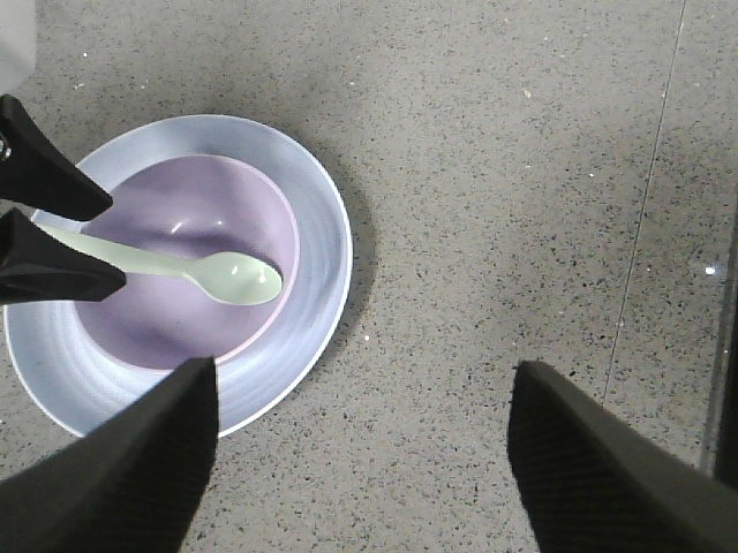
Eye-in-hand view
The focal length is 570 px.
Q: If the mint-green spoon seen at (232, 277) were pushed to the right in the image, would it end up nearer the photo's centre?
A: yes
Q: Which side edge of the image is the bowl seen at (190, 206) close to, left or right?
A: left
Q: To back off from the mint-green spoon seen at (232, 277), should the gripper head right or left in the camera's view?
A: right
